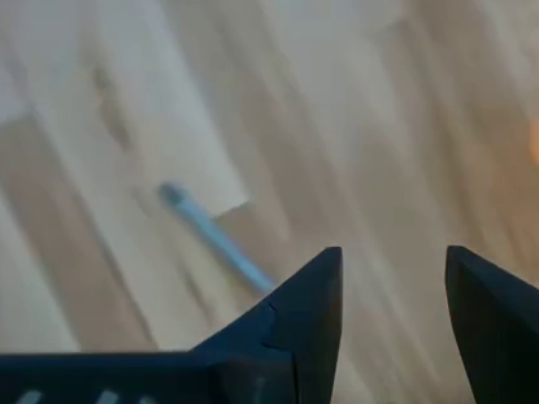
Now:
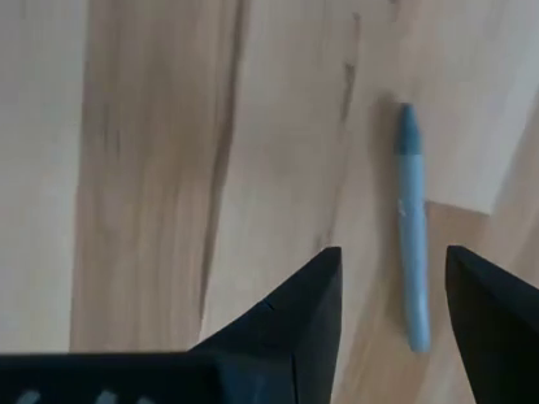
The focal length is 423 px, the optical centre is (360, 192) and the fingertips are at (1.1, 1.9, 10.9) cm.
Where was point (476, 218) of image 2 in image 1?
[242, 209]
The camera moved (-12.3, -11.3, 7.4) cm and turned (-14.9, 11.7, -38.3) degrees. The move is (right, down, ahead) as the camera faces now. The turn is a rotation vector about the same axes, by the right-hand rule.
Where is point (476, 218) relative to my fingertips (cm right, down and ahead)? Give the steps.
In image 1: (242, 209)
Lens distortion: small
Without the rotation = (242, 209) rotated by (14.9, -11.7, 38.3) degrees = (195, -17)
Disparity in x = 195 - 476 = -281 px
Pixels from centre = 195 - 360 = -165 px
Depth = (focal length × move right - pixels from centre × move ahead) / disparity = (423 × (-12.3) - (-165) × 7.4) / (-281) = (-5202.9 - (-1221)) / (-281) = -3981.9 / (-281) = 14.2 cm
Right of the camera = (x - centre x) × depth / focal length = (476 - 360) × 14.2 / 423 = 3.9 cm
Down from the camera = (y - centre y) × depth / focal length = (218 - 192) × 14.2 / 423 = 0.9 cm
Offset = (right, down, depth) - fingertips = (3.9, 0.9, 14.2) - (1.1, 1.9, 10.9) = (2.8, -1.0, 3.3) cm
If I closed now, would that point be between the fingertips? no
